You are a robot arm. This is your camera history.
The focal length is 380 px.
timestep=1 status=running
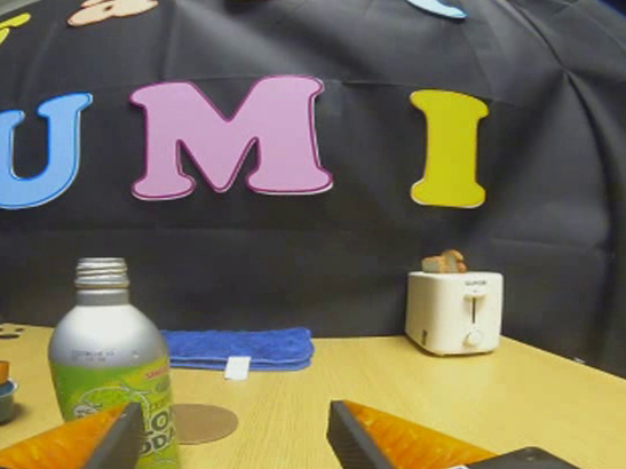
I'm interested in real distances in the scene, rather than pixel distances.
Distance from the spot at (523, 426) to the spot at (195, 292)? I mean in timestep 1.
Estimated: 583 millimetres.
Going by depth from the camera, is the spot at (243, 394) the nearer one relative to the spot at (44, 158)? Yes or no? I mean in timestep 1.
Yes
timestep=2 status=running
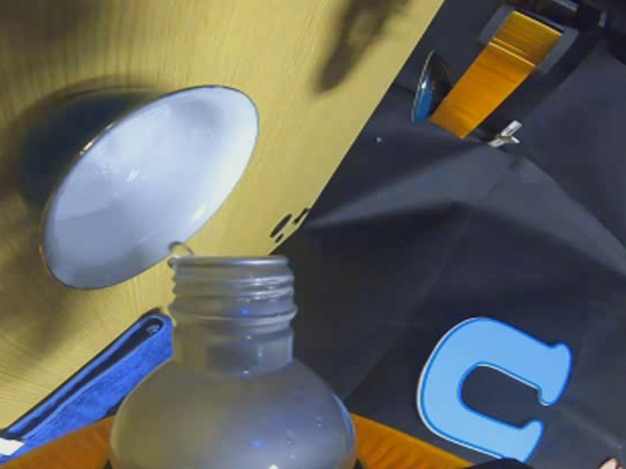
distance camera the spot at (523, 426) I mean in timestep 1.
Depth: 277 millimetres.
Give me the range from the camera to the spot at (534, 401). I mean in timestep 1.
330 millimetres or so.
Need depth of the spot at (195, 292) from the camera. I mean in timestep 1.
The camera is 661 millimetres from the spot at (195, 292).
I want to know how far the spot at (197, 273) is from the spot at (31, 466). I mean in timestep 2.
Best guess: 81 millimetres.
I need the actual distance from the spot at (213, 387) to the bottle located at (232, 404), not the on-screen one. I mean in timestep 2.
My estimate is 7 millimetres.
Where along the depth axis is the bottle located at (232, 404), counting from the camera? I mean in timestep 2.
76 millimetres from the camera.
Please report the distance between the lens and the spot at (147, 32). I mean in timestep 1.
Looks like 650 millimetres.
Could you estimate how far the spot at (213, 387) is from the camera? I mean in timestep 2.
It's about 79 millimetres away.
